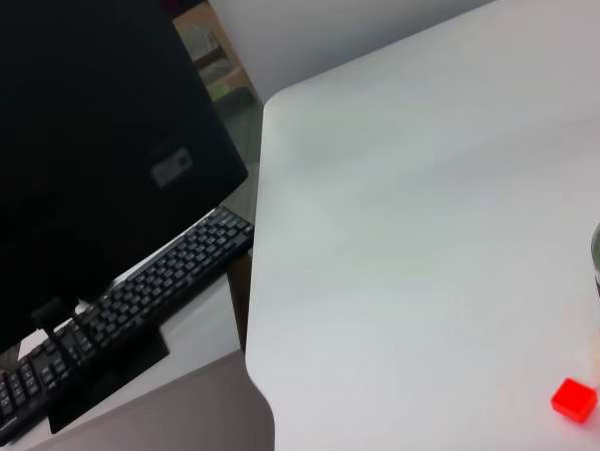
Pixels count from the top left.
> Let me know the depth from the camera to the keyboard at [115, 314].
~32.9 in.
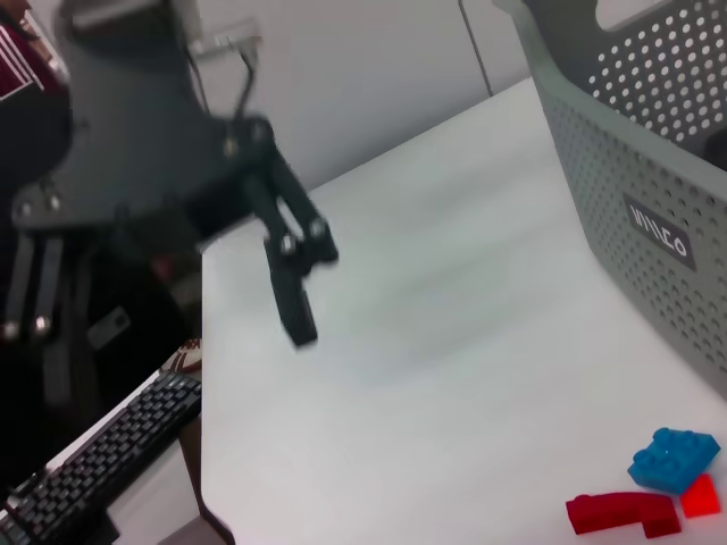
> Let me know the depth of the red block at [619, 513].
~12.6 in.
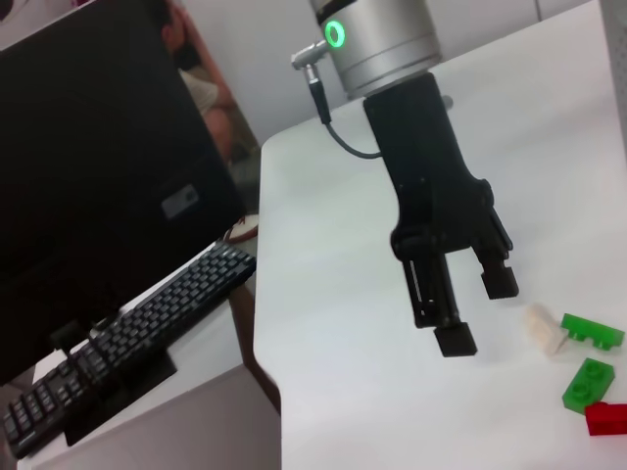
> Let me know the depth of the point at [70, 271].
~29.2 in.
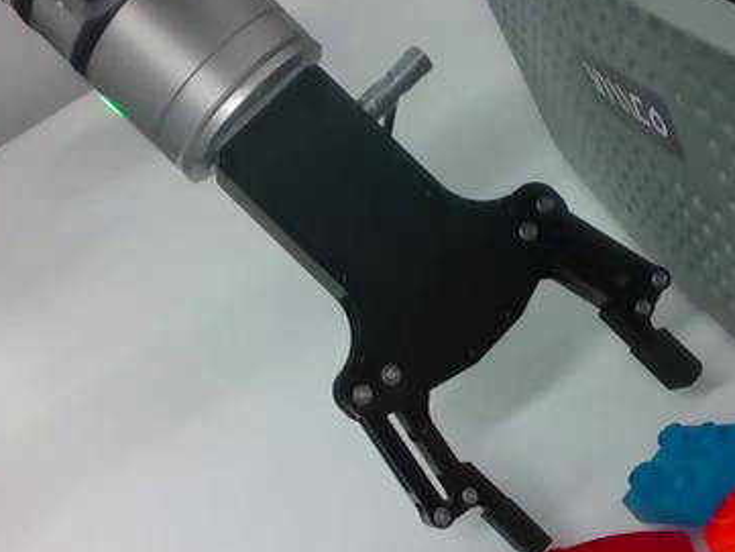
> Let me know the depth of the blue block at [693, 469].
~13.7 in.
